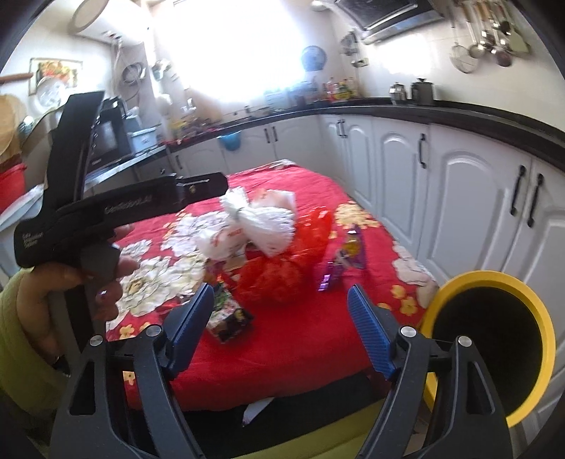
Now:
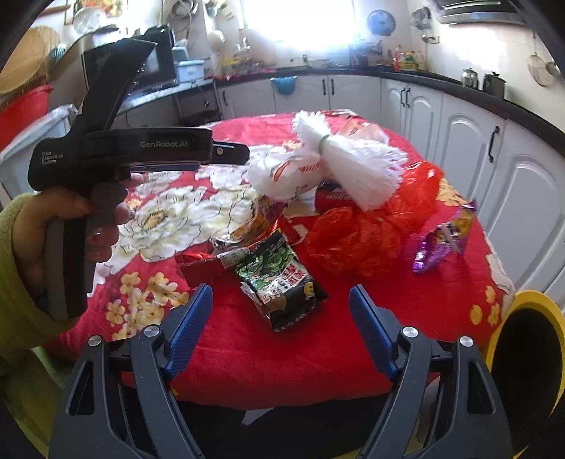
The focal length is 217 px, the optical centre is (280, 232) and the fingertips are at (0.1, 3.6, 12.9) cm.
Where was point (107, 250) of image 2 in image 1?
[114, 308]
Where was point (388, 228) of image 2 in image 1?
[287, 265]
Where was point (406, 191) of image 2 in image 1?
[303, 234]
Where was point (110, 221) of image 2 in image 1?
[110, 280]
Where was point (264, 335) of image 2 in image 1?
[218, 349]
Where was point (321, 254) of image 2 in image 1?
[246, 291]
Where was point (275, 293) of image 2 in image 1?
[219, 320]
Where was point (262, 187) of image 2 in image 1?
[207, 252]
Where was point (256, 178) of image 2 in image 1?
[202, 246]
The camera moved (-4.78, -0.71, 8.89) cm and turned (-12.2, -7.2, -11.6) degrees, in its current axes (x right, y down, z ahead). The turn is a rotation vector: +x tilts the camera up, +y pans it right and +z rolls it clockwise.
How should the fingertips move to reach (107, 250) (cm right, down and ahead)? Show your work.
Same point in image 1: (114, 308)
Lens distortion: too large to triangulate
Depth by eye: about 12.9 cm
Right of the camera: about -13.5 cm
Down from the camera: about 1.5 cm
Offset = (right, down, depth) - fingertips = (-13.5, 1.5, 12.9) - (0.1, 3.6, 12.9) = (-13.6, -2.1, 0.0) cm
Is that point where the fingertips would close? no
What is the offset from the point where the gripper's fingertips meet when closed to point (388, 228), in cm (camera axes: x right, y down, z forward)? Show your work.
Same point in image 1: (287, 265)
Lens distortion: too large to triangulate
Depth by eye: about 15.3 cm
Right of the camera: about 8.3 cm
Down from the camera: about -0.3 cm
Offset = (right, down, depth) - fingertips = (8.3, -0.3, 15.3) - (0.1, 3.6, 12.9) = (8.2, -3.9, 2.4) cm
Is that point where the fingertips would close? no
